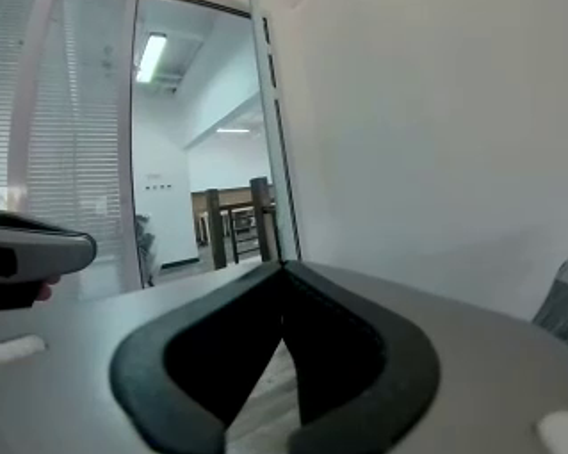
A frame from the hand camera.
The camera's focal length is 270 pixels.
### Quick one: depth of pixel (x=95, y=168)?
0.953 metres

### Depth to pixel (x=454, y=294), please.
1.191 metres

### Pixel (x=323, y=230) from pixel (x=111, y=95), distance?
1.360 metres

